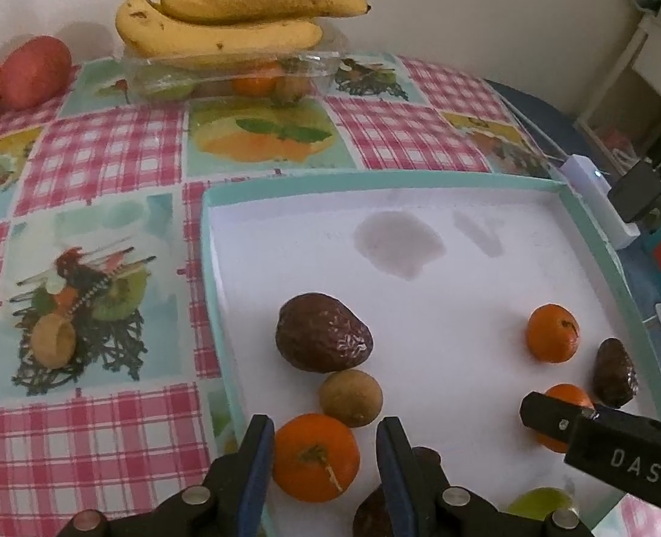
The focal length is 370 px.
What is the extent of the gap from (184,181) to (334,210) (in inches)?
3.60

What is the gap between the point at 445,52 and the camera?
41.2cm

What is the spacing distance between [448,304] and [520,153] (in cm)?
23.1

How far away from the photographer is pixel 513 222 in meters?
0.257

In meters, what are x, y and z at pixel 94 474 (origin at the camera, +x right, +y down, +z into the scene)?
(-0.102, 0.084, 0.117)

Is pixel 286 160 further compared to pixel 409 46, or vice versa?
pixel 409 46

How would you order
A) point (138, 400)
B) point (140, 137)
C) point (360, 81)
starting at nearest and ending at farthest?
point (138, 400) < point (140, 137) < point (360, 81)

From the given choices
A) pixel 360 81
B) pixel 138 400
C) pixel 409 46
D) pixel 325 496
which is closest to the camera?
pixel 325 496

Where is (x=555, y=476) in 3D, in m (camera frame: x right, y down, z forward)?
(0.130, 0.111, 0.157)

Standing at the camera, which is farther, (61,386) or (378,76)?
(378,76)

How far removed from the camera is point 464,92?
38.9 centimetres

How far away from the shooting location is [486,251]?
23.1cm

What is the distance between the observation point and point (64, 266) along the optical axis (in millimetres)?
165

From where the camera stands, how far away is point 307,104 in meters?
0.287

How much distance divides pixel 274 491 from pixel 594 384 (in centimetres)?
21.5

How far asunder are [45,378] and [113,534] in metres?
0.120

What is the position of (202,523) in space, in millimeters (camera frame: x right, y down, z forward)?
(-27, 52, 60)

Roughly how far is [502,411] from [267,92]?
279 millimetres

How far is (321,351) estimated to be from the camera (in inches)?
5.72

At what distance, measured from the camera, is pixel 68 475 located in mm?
112

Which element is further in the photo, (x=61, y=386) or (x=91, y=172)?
(x=91, y=172)

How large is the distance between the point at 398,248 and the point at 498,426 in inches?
4.46

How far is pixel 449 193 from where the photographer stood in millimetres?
238
